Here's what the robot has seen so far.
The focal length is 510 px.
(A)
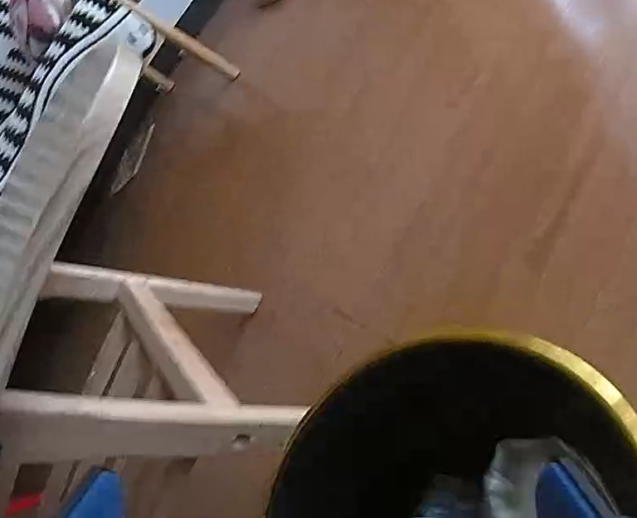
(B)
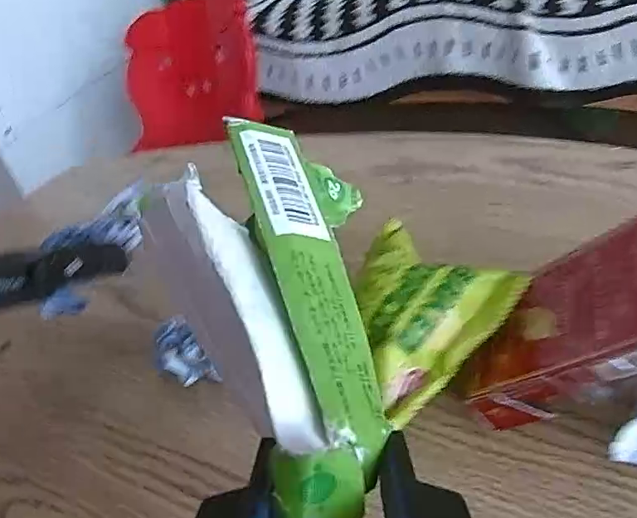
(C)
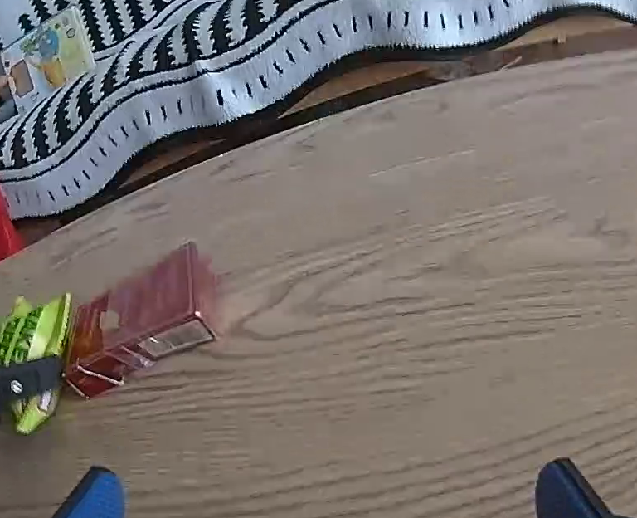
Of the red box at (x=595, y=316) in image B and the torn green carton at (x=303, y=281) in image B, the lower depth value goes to the torn green carton.
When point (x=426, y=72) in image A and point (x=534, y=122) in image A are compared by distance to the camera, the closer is point (x=534, y=122) in image A.
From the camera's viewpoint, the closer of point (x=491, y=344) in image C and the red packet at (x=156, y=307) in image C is point (x=491, y=344) in image C.
